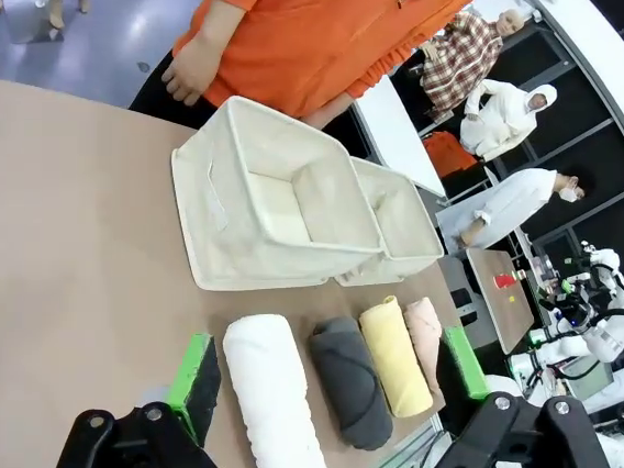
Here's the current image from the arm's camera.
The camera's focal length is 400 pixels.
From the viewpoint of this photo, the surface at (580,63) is 11.0 ft away.
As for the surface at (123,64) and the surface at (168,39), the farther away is the surface at (168,39).
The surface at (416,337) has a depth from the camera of 2.7 ft.
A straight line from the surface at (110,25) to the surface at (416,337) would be 6.6 ft long.
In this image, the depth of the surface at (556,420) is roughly 0.3 ft.
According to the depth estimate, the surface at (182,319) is 1.5 ft from the camera.
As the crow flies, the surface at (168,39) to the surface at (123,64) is 1.5 ft.
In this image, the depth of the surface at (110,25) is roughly 5.5 ft.
